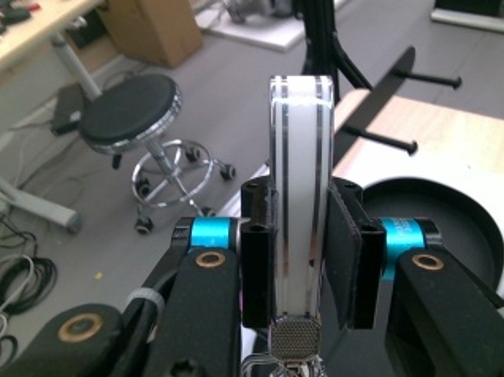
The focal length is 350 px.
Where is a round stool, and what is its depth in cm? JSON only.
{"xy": [127, 118], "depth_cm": 96.6}
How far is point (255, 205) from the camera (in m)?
0.092
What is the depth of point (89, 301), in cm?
112.5
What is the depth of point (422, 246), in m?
0.081
